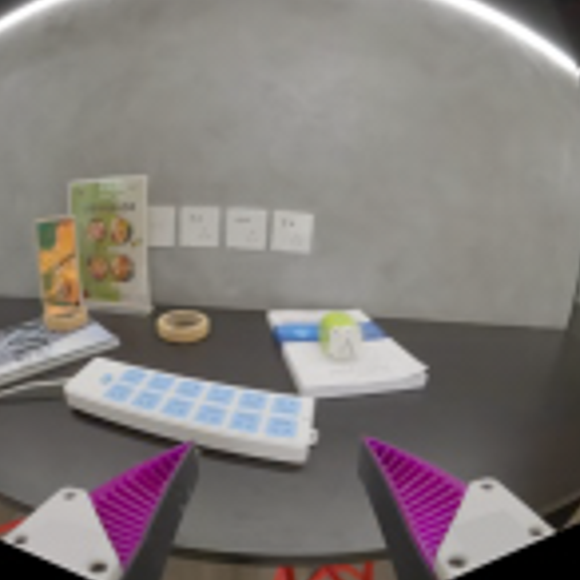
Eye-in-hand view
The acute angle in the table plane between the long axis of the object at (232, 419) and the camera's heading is 84 degrees.
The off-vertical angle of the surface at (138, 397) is 89 degrees.
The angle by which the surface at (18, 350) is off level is 1 degree.
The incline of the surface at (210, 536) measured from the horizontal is 0 degrees.
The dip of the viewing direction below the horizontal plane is 16 degrees.
